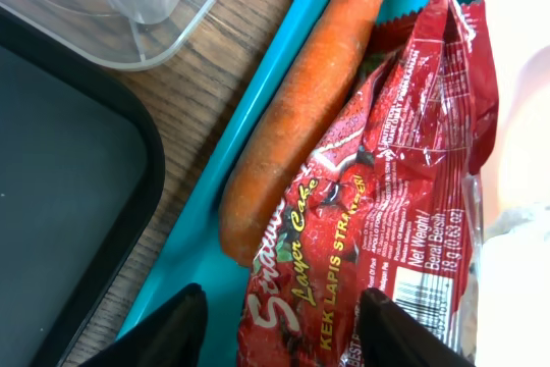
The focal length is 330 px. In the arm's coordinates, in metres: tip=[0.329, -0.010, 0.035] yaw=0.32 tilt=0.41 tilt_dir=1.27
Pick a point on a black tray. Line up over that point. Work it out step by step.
Black tray: at (62, 164)
Going straight down, the gripper lands at: (280, 301)
Gap right in the picture ≈ -0.068 m
Gap up in the picture ≈ 0.037 m
Picture right, in the arm's axes = (cos(yaw), sin(yaw)) = (cos(0.32), sin(0.32)) = (0.949, 0.315)
Picture up, in the arm's axes = (-sin(yaw), cos(yaw)) = (-0.315, 0.949)
Move = gap right × picture right + gap up × picture up = -0.068 × (0.949, 0.315) + 0.037 × (-0.315, 0.949) = (-0.076, 0.014) m
Target = tip + move = (0.329, -0.010) + (-0.076, 0.014) = (0.253, 0.004) m
Distance to move = √((-0.076)² + 0.014²) = 0.077 m
Lined up before the move (within 0.02 m)? 0.077 ≥ 0.02, so no
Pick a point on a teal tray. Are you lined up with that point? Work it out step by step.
Teal tray: at (194, 261)
Going straight down, the gripper lands at: (280, 301)
Gap right in the picture ≈ -0.024 m
Gap up in the picture ≈ 0.001 m
Picture right, in the arm's axes = (cos(yaw), sin(yaw)) = (cos(0.32), sin(0.32)) = (0.949, 0.315)
Picture up, in the arm's axes = (-sin(yaw), cos(yaw)) = (-0.315, 0.949)
Move = gap right × picture right + gap up × picture up = -0.024 × (0.949, 0.315) + 0.001 × (-0.315, 0.949) = (-0.023, -0.007) m
Target = tip + move = (0.329, -0.010) + (-0.023, -0.007) = (0.306, -0.017) m
Distance to move = √((-0.023)² + (-0.007)²) = 0.024 m
Lined up (within 0.02 m)? 0.024 ≥ 0.02, so no
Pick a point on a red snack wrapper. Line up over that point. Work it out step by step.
Red snack wrapper: at (375, 225)
Going straight down, the gripper lands at: (280, 301)
Gap right in the picture ≈ 0.035 m
Gap up in the picture ≈ 0.019 m
Picture right, in the arm's axes = (cos(yaw), sin(yaw)) = (cos(0.32), sin(0.32)) = (0.949, 0.315)
Picture up, in the arm's axes = (-sin(yaw), cos(yaw)) = (-0.315, 0.949)
Move = gap right × picture right + gap up × picture up = 0.035 × (0.949, 0.315) + 0.019 × (-0.315, 0.949) = (0.027, 0.029) m
Target = tip + move = (0.329, -0.010) + (0.027, 0.029) = (0.356, 0.019) m
Distance to move = √(0.027² + 0.029²) = 0.040 m
Lined up before the move (within 0.02 m)? 0.040 ≥ 0.02, so no
